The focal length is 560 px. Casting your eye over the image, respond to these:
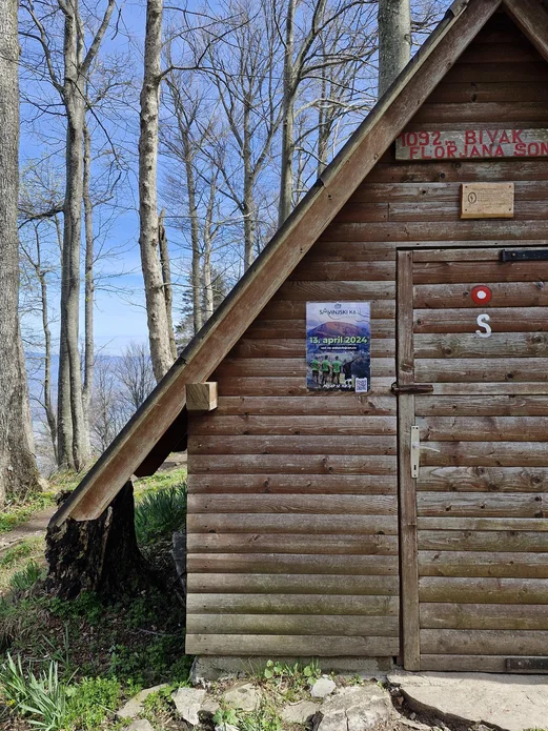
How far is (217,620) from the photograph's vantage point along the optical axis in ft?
14.1

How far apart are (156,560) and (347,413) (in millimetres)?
3280

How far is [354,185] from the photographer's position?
3881mm

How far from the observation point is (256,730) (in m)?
3.78

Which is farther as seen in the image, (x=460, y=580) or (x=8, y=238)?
(x=8, y=238)

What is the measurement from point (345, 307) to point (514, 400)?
1418mm

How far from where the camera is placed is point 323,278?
4.22m

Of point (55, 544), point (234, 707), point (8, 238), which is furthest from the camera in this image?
point (8, 238)

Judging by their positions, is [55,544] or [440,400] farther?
[55,544]

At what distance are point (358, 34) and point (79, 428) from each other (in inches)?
470

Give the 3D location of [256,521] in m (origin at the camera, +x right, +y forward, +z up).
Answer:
(-0.13, 4.30, -1.17)

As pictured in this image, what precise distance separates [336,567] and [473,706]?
1.23 m

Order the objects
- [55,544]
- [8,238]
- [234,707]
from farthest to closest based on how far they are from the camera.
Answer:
[8,238] > [55,544] > [234,707]

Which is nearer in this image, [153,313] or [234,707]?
[234,707]

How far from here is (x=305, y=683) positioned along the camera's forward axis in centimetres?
412

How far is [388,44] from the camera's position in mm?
5796

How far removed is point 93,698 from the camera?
4.28 m

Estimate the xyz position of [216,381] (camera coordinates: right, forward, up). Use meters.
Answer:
(-0.44, 4.31, -0.12)

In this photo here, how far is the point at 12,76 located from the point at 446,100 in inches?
323

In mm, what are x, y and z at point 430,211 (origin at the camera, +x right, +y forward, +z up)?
(1167, 4108, 1144)

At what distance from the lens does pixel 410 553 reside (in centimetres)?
417

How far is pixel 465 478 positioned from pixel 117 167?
11262 mm

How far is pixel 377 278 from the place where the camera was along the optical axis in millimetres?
4179
